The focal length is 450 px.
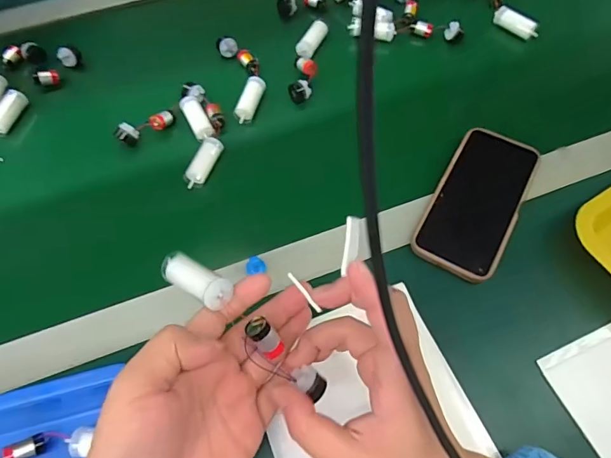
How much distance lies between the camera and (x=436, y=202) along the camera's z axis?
17.02 inches

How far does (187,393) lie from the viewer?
0.24 m

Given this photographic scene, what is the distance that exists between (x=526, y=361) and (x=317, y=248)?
0.650 feet

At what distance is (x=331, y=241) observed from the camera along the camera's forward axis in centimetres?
40.7

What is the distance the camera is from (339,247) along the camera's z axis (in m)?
0.41

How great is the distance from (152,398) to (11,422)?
268 mm

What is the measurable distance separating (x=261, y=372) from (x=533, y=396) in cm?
22.8

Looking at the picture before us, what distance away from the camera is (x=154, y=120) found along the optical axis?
0.48 m

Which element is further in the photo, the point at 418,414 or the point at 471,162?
the point at 471,162

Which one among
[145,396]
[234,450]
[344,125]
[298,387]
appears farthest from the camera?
[344,125]

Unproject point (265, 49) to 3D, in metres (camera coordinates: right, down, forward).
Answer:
(-0.049, -0.220, 0.550)

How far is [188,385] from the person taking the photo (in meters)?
0.25

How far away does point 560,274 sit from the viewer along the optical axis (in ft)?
1.27

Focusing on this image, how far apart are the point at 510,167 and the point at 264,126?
0.26 metres

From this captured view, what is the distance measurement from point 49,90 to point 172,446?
18.90 inches

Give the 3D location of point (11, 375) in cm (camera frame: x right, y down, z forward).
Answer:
(-27.0, 13.4, 41.2)

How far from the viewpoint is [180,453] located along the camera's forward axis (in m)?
0.23

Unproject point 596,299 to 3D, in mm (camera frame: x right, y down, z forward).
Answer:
(245, 59, 377)

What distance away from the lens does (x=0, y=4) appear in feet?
2.06

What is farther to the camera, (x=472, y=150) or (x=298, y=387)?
(x=472, y=150)

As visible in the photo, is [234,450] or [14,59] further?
[14,59]

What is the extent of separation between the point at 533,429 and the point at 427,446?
0.16 meters

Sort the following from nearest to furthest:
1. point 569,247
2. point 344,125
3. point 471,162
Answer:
point 569,247 < point 471,162 < point 344,125
